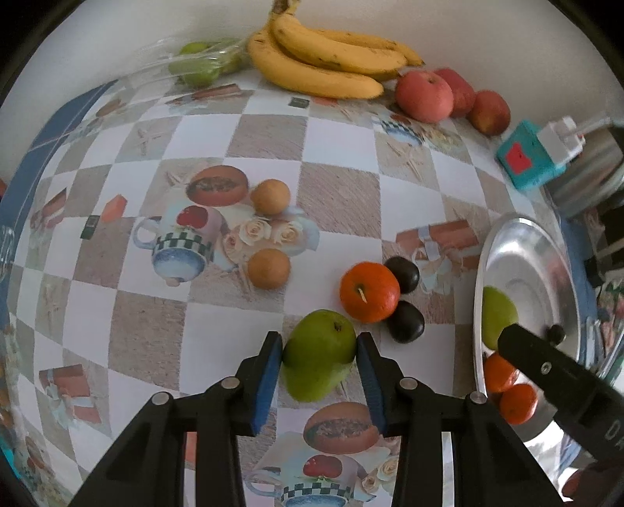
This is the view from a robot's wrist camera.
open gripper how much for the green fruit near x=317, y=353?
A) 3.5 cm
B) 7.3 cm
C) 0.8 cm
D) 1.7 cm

A)

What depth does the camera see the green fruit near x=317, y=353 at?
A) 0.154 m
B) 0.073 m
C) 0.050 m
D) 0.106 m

D)

